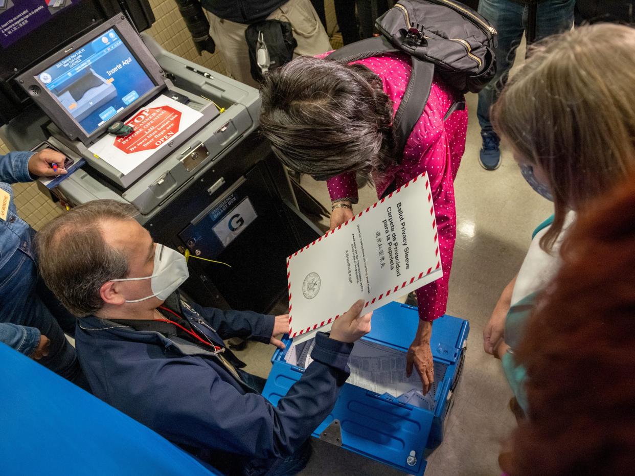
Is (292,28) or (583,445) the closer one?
(583,445)

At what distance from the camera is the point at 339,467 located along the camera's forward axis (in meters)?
1.97

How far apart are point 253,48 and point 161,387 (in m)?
1.78

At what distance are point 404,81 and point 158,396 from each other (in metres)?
1.06

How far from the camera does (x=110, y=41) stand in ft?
5.27

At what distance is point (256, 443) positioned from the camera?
1.11 meters

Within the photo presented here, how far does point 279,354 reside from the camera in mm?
1719

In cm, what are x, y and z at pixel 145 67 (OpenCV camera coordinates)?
(-67, -66, 170)

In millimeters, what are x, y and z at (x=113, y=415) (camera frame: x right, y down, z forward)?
(-217, 190, 467)

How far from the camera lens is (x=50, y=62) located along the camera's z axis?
150cm

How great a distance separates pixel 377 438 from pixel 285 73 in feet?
4.07

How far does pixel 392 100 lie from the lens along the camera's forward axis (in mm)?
1222

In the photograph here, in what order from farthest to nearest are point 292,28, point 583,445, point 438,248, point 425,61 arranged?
point 292,28, point 425,61, point 438,248, point 583,445

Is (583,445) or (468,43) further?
(468,43)

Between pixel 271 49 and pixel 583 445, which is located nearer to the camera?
pixel 583 445

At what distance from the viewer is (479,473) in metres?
1.84

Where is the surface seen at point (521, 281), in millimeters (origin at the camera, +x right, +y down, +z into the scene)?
(548, 117, 1177)

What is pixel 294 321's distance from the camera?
1.38 meters

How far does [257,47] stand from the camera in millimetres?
2188

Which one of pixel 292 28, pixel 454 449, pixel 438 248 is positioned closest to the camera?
pixel 438 248

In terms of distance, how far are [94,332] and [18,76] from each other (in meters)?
0.92

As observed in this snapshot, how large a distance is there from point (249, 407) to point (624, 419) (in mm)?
894

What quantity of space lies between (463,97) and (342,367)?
94 cm
